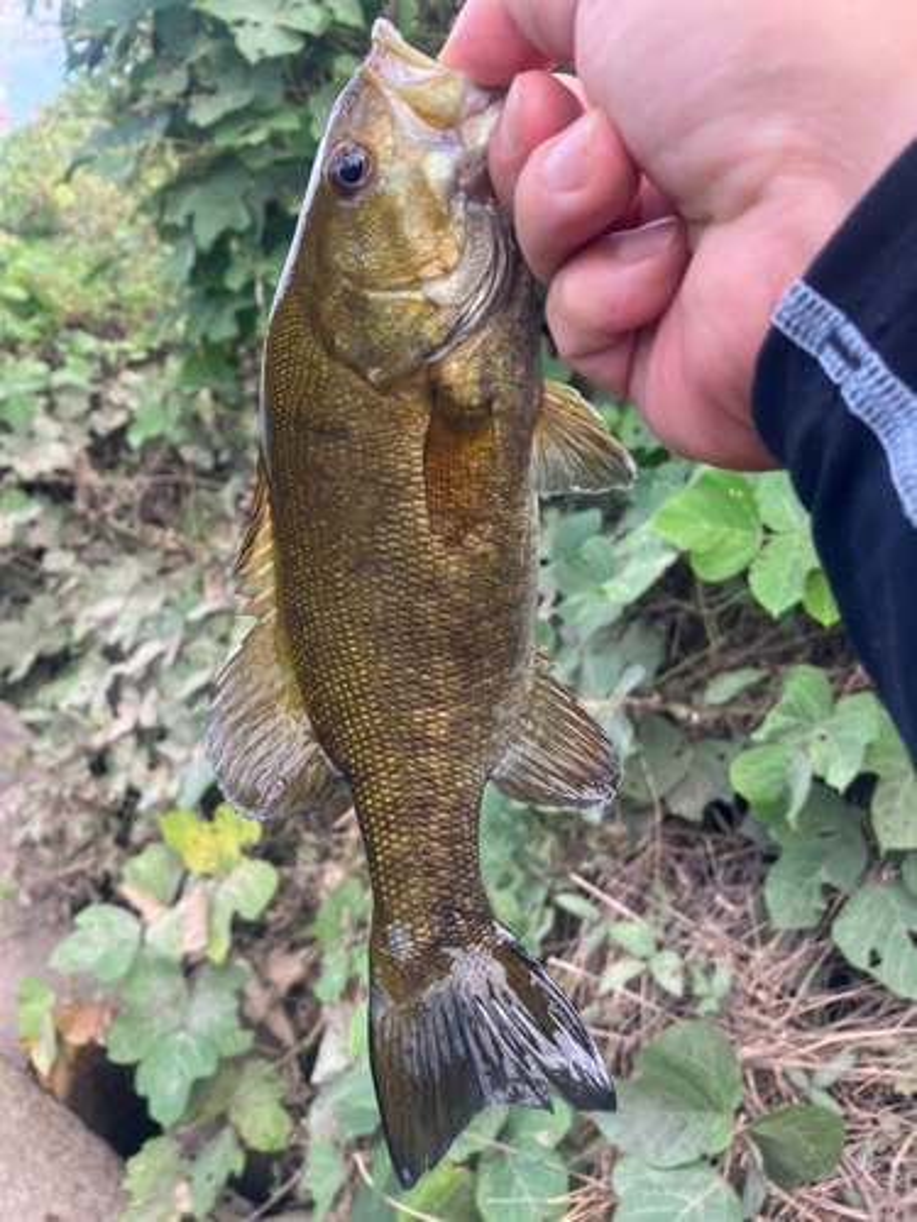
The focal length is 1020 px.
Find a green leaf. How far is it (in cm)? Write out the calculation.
Position in the image: (678, 1098)
Edge pixels: (637, 1157), (722, 1037)
Apparent span = √((722 − 637)² + (1157 − 1037)²) = 147 px
Real span ≈ 7.0 cm
Depth = focal length × real span ÷ apparent span = 1020 × 7.0 ÷ 147 = 48.6 cm
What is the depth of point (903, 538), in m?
0.243
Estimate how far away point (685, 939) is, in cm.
57.1
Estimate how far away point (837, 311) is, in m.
0.253
